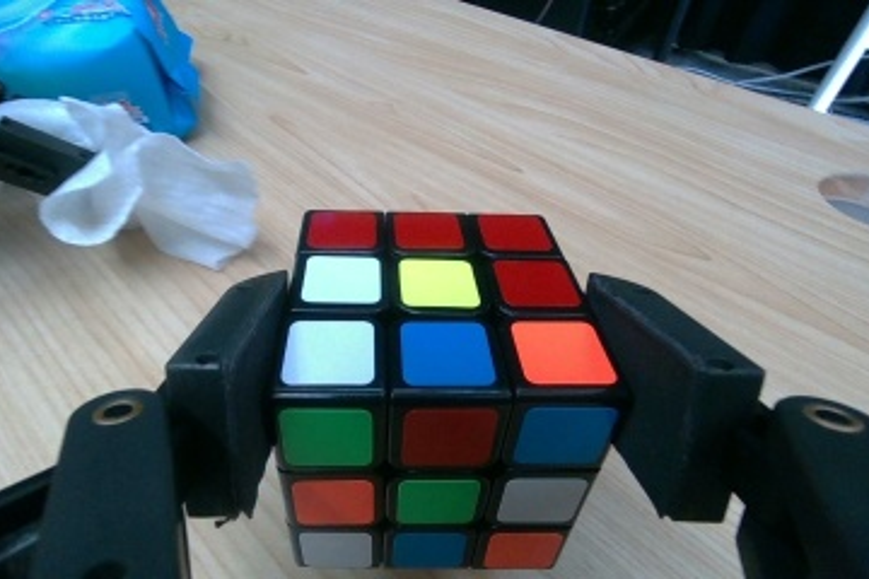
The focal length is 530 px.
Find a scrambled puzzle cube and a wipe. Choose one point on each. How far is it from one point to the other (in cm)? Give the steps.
Scrambled puzzle cube: at (450, 392), depth ≈ 7.0 cm
Wipe: at (148, 184), depth ≈ 20.1 cm
Gap across the image ≈ 11.3 cm
Depth gap = 20.1 − 7.0 = 13.1 cm
Straight-line distance = √(gap across the image² + depth gap²) = √(11.3² + 13.1²) = 17.3 cm
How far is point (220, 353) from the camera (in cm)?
6.1
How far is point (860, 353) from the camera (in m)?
0.193
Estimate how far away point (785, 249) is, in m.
0.234
